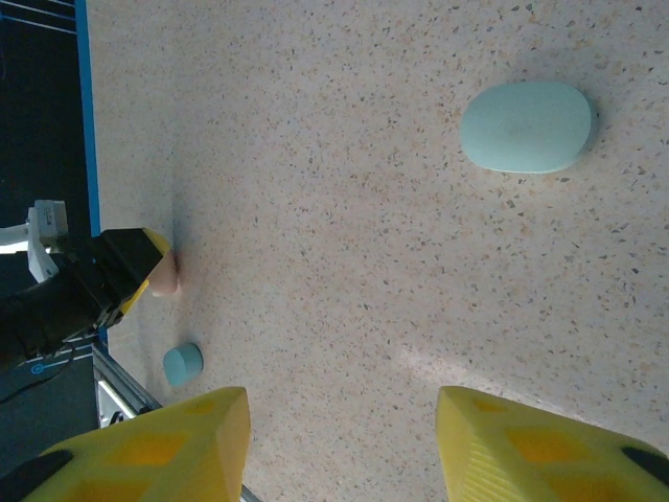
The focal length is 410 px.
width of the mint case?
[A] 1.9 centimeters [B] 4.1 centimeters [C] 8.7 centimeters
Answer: [B]
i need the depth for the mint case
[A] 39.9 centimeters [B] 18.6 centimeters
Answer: [B]
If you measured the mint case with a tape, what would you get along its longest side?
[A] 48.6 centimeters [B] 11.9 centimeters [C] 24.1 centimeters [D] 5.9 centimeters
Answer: [D]
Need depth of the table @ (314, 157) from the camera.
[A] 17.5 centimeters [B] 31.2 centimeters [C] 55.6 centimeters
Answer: [B]
